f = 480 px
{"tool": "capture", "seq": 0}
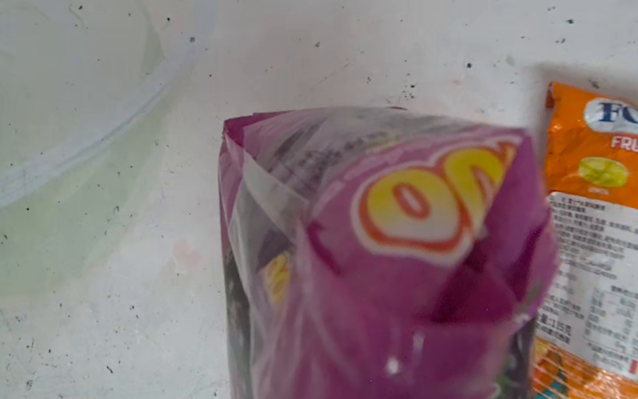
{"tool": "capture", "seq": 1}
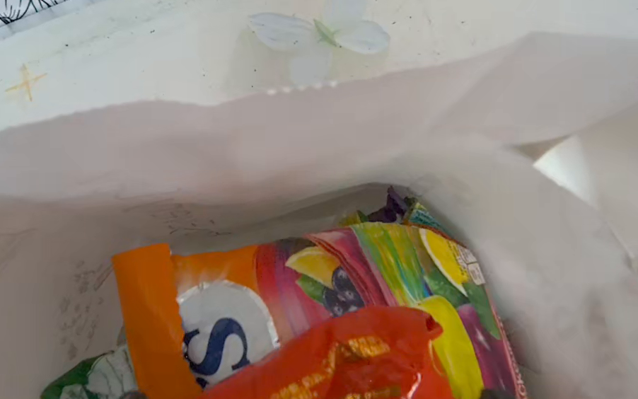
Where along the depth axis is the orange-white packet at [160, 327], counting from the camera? From where the picture was taken, the orange-white packet at [160, 327] is about 0.146 meters away.
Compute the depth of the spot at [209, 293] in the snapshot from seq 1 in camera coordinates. Along the camera's viewing axis, the spot at [209, 293] in the snapshot from seq 1 is 0.151 meters out.
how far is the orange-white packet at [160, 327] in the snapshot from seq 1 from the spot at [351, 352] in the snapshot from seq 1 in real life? The straight-line distance between the spot at [351, 352] in the snapshot from seq 1 and the orange-white packet at [160, 327] in the snapshot from seq 1 is 0.058 meters.
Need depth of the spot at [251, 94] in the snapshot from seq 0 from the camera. The range from the camera to the spot at [251, 94] in the snapshot from seq 0 is 0.256 meters.
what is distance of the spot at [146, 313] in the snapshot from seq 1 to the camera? The camera's distance to the spot at [146, 313] in the snapshot from seq 1 comes out to 0.147 meters.
